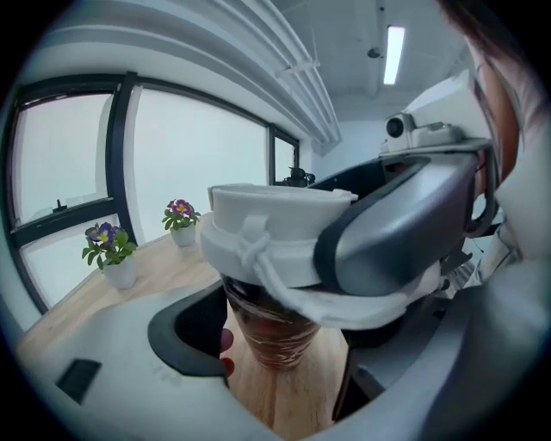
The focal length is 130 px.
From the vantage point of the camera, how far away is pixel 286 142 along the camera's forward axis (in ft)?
6.71

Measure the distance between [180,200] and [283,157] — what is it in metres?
2.02

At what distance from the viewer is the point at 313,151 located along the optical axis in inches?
97.42

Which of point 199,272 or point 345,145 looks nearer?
point 199,272

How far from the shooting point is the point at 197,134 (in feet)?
2.97

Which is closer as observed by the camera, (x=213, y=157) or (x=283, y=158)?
(x=213, y=157)

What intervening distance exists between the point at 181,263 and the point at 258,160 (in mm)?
1613

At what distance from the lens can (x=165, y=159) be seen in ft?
2.45

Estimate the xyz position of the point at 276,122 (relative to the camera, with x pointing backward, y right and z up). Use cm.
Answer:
(-157.3, -2.8, 135.1)

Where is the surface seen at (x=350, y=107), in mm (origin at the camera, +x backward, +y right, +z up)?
(-2334, 1759, 2737)

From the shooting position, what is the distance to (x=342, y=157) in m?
2.81

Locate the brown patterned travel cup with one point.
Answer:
(271,327)

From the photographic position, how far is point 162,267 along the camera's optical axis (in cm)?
26.6

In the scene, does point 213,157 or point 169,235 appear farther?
point 213,157

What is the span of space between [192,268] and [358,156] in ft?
11.56

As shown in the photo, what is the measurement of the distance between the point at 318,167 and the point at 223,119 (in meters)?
2.33

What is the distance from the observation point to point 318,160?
2801 millimetres

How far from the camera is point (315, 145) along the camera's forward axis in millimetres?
2539
